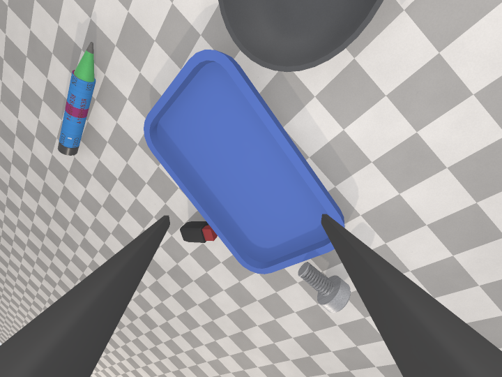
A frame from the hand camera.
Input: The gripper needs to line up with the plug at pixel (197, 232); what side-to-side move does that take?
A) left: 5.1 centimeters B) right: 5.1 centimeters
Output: A) left: 5.1 centimeters
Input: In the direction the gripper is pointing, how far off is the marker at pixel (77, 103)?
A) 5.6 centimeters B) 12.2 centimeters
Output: B) 12.2 centimeters
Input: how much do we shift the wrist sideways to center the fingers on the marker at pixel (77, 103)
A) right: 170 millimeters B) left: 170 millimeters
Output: B) left: 170 millimeters
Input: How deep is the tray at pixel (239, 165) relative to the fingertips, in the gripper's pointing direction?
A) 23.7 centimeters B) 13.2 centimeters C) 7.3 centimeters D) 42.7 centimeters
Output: C) 7.3 centimeters
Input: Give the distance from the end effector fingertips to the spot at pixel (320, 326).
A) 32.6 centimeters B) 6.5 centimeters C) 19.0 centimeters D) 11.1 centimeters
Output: C) 19.0 centimeters
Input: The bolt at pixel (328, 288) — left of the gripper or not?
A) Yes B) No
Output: B) No
